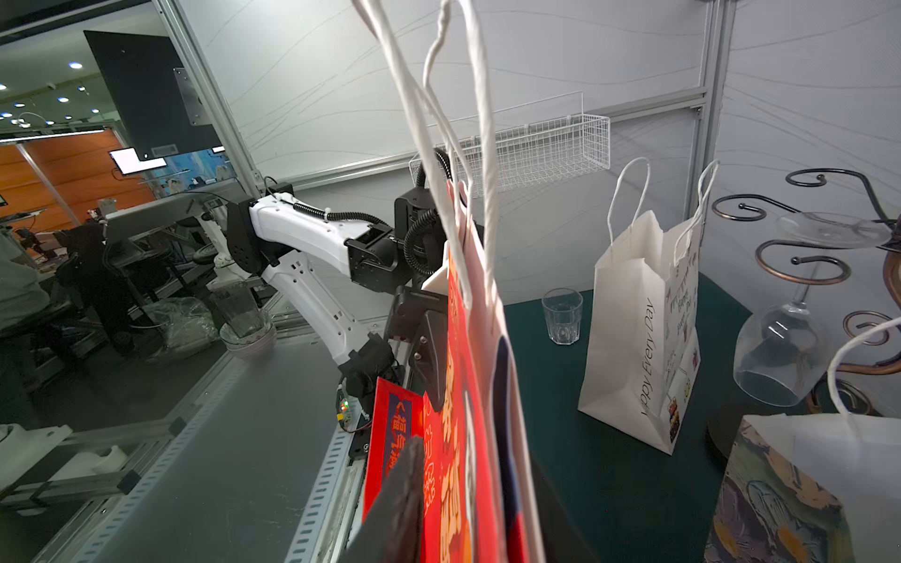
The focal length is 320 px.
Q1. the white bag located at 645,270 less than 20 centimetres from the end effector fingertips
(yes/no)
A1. No

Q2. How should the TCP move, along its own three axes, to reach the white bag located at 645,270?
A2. Right: 23.1 centimetres; down: 8.9 centimetres; forward: 30.3 centimetres

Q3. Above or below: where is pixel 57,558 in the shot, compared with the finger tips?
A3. Below

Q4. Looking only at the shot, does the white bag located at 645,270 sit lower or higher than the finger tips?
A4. Higher

